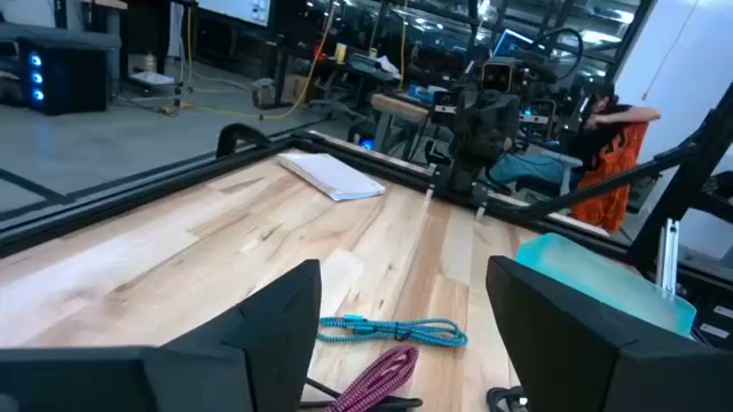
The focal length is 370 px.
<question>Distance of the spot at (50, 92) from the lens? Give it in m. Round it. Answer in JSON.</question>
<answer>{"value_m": 2.8}</answer>
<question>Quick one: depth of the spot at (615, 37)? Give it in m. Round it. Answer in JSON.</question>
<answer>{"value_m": 3.8}</answer>
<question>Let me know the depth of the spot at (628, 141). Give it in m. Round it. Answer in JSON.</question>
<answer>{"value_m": 2.1}</answer>
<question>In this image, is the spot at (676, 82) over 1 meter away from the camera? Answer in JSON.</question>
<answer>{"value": true}</answer>
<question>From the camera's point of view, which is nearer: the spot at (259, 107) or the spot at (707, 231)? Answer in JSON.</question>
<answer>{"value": "spot at (707, 231)"}</answer>
